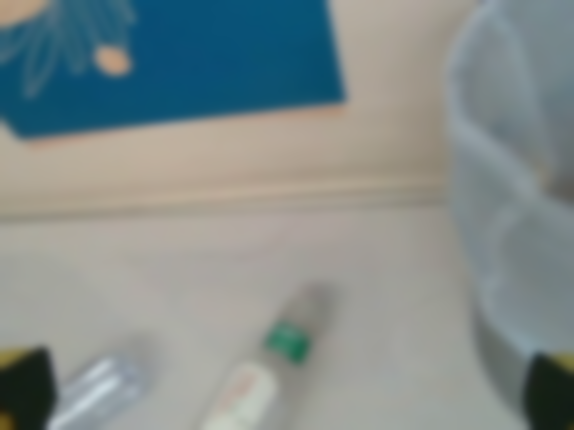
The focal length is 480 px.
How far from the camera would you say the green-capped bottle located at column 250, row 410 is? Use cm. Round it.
39

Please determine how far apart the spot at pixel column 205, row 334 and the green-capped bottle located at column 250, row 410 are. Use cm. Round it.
14

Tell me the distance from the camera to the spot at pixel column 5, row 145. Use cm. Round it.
61

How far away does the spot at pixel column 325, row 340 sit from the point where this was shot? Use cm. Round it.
48

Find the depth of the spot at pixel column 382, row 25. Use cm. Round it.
41

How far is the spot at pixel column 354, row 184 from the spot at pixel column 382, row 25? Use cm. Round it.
21

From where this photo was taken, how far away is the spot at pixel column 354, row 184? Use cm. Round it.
58

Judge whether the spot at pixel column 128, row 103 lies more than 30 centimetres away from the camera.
yes

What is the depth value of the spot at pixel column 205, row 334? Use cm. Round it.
51

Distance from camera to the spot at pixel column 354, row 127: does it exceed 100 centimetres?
no

